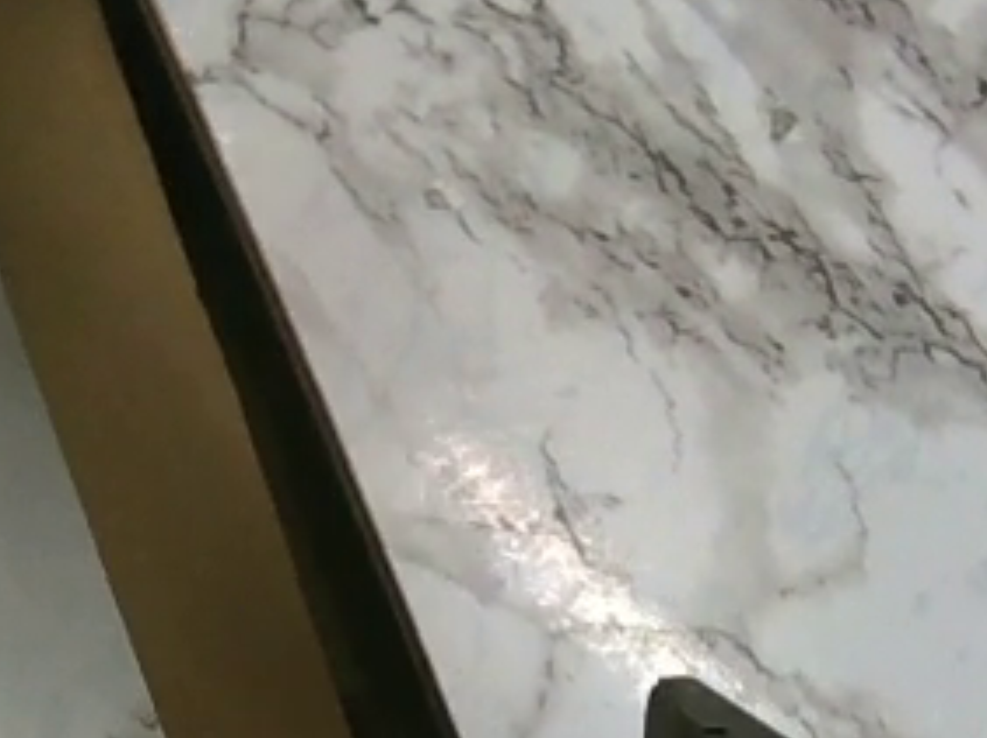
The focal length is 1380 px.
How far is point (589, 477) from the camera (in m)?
0.27
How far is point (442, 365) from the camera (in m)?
0.26
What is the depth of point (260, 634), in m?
0.17
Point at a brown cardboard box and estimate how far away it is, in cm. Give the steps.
Position in the image: (278, 645)
Opposite edges: (68, 458), (301, 363)
Size in pixels = √((301 - 68)² + (458 - 363)²) = 252 px
Actual size ≈ 3.2 cm
Distance from the camera = focal length × actual size / size in pixels = 1380 × 3.2 / 252 = 17.5 cm
